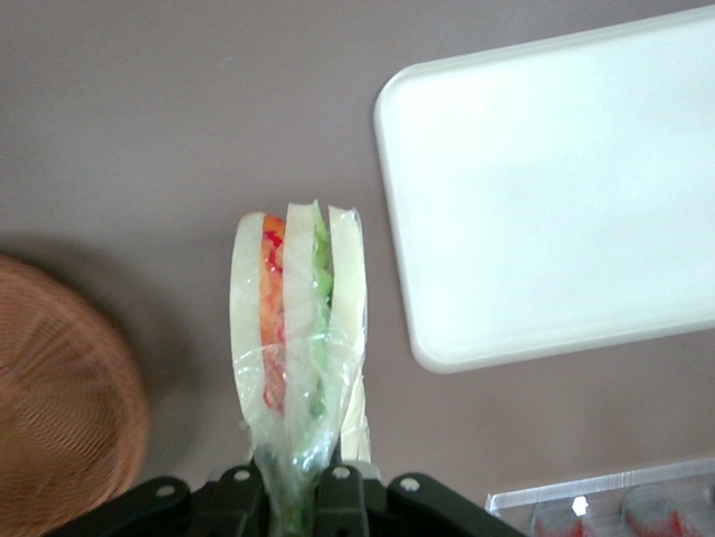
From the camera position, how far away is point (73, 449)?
0.412 metres

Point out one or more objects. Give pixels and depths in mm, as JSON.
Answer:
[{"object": "reddish-brown wicker basket", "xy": [56, 425], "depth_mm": 411}, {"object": "sandwich", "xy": [296, 324], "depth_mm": 137}, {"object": "cream tray", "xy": [559, 190], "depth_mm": 375}]

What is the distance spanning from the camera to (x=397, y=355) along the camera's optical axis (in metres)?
0.417

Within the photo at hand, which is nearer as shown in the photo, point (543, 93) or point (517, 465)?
point (543, 93)

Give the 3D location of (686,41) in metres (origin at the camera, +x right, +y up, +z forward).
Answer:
(0.260, 0.185, 0.346)

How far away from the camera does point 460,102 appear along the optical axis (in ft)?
1.168

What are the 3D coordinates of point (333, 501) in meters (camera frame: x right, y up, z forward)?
(-0.006, -0.051, 0.097)

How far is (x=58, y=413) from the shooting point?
1.341 feet

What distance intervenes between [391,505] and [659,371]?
43.1cm

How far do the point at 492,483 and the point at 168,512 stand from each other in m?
0.437

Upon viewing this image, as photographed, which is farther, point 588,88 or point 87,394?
point 87,394

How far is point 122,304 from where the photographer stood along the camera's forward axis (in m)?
0.401

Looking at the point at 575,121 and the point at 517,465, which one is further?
the point at 517,465

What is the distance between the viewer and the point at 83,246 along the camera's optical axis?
1.269ft

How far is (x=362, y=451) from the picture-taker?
144 millimetres

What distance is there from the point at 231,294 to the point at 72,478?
399 millimetres

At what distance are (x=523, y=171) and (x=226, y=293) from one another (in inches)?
11.24

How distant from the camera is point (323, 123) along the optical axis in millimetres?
362
